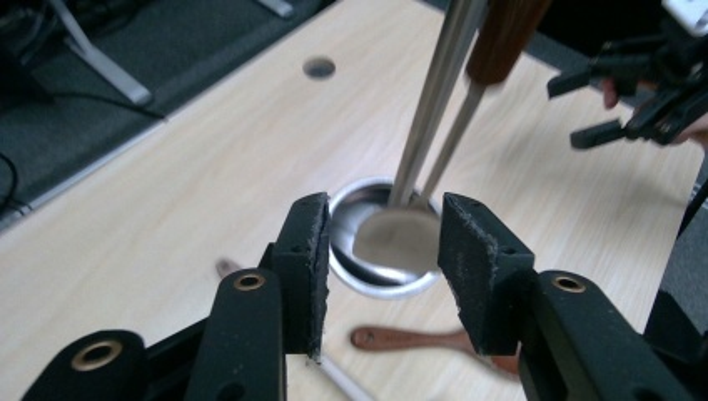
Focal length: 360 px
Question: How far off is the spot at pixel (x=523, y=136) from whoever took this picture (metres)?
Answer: Along the camera's viewing axis, the spot at pixel (x=523, y=136) is 0.505 metres out.

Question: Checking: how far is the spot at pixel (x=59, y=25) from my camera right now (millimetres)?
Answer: Along the camera's viewing axis, the spot at pixel (x=59, y=25) is 1498 millimetres out.

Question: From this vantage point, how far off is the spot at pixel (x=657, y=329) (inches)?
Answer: From where the picture was taken, the spot at pixel (x=657, y=329) is about 18.0 inches away.

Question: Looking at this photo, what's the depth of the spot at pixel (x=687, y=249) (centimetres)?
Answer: The spot at pixel (x=687, y=249) lies at roughly 115.4 centimetres from the camera.

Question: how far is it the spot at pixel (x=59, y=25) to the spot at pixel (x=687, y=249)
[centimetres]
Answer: The real-world distance between the spot at pixel (x=59, y=25) and the spot at pixel (x=687, y=249) is approximately 248.3 centimetres.

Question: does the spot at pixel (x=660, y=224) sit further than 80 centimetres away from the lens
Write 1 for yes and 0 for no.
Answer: 0

